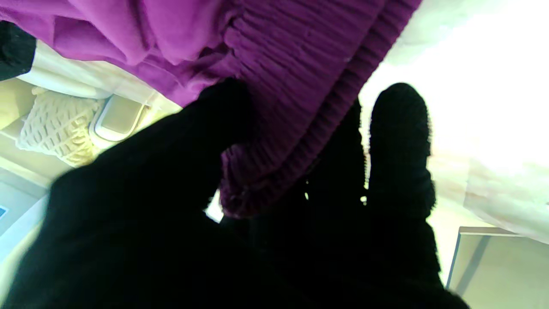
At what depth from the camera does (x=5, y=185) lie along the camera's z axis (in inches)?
18.56

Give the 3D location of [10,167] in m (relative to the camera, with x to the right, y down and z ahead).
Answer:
(-0.567, 0.034, 0.487)

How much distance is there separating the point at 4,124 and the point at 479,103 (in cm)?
82.7

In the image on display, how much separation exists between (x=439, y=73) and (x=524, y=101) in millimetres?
39

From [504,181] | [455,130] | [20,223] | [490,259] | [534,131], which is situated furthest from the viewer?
[20,223]

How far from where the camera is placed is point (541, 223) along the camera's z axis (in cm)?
23.6

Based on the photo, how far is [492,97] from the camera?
0.11 meters

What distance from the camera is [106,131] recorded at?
1.838ft

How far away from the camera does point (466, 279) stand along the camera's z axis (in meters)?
0.33

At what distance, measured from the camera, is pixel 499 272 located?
0.32m

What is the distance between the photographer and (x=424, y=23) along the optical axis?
0.09 metres

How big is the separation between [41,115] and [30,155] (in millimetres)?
106

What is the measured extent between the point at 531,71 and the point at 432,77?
0.114 ft

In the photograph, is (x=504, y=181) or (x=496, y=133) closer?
(x=496, y=133)

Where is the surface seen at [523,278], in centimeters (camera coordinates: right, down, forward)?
(33.5, 17.4, 31.0)

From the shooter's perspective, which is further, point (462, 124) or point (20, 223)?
point (20, 223)

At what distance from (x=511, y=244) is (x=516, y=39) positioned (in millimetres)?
377

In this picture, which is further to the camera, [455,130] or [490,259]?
[490,259]

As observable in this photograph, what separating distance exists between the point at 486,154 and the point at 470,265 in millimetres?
273

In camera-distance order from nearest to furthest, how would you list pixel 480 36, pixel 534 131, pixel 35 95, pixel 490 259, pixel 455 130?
1. pixel 480 36
2. pixel 534 131
3. pixel 455 130
4. pixel 490 259
5. pixel 35 95

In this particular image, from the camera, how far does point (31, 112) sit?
1.796 ft

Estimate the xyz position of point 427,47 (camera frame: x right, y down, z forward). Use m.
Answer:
(0.065, -0.045, 0.100)

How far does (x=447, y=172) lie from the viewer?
213mm
